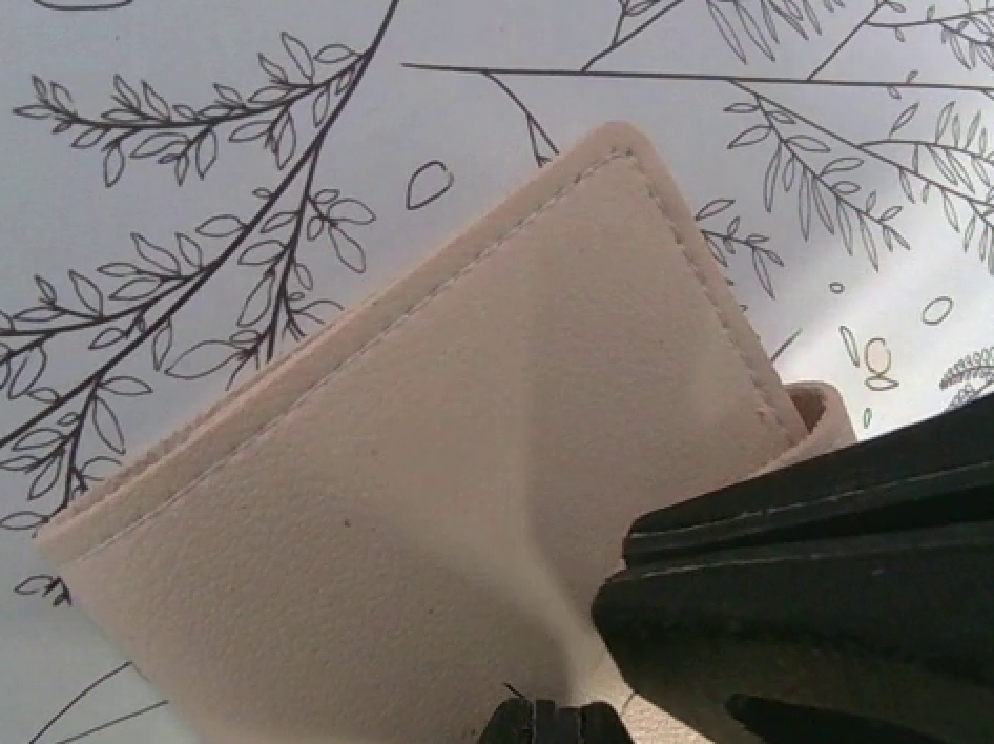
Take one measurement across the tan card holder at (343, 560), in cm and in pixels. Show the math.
True span ≈ 7.3 cm
Edges: (195, 725), (732, 300)
Span in the image = √((732 − 195)² + (725 − 300)²) = 685 px
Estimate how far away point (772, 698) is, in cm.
8.4
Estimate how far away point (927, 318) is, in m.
0.150
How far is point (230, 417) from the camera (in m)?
0.081
